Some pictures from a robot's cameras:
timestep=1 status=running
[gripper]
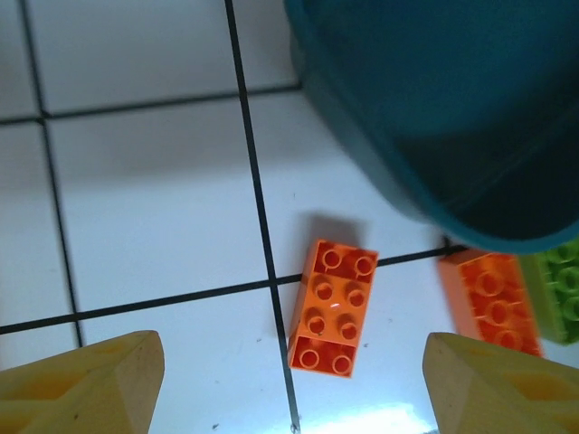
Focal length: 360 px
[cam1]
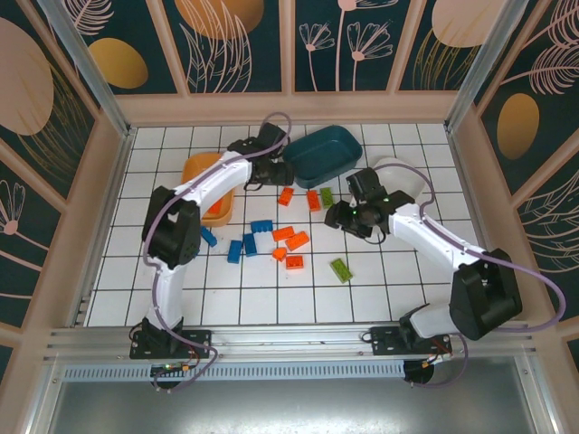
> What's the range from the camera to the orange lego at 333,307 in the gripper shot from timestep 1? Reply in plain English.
Maybe 6.7 inches.
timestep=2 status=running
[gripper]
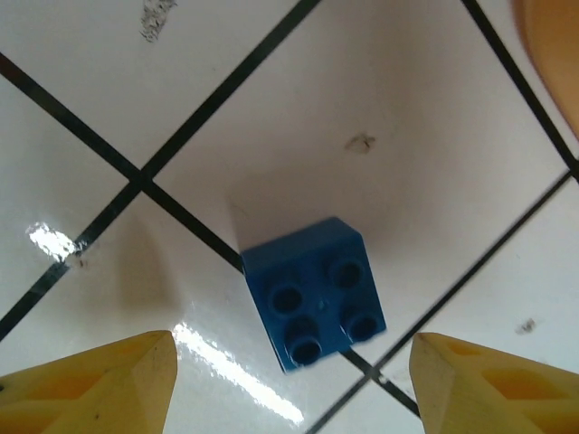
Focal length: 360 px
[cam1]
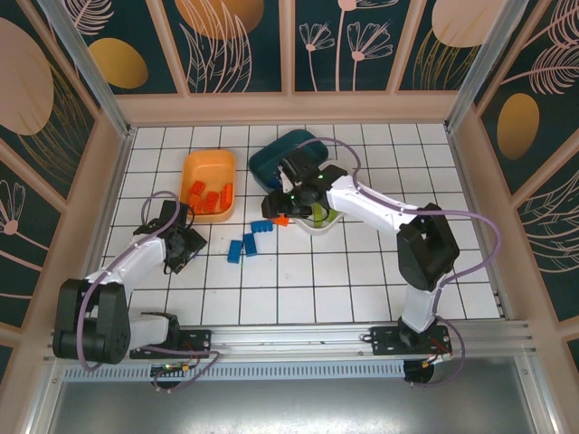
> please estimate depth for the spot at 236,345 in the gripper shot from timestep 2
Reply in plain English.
Approximately 4.4 inches.
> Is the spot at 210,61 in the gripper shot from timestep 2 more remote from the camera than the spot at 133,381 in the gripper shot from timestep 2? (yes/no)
yes
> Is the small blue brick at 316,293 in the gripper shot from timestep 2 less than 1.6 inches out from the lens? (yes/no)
no
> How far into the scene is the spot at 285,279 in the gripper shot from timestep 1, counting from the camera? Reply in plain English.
Somewhere near 7.4 inches.
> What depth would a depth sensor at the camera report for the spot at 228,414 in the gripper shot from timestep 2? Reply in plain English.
The spot at 228,414 in the gripper shot from timestep 2 sits about 4.7 inches away.
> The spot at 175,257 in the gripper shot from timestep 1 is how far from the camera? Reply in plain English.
It's 7.2 inches away.
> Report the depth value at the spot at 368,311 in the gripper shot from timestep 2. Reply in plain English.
The spot at 368,311 in the gripper shot from timestep 2 sits about 3.7 inches away.
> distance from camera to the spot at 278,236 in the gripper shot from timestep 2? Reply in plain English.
About 4.2 inches.
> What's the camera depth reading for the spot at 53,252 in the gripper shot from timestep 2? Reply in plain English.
Around 3.7 inches.
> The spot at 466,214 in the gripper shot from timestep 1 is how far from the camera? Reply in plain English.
Maybe 7.5 inches.
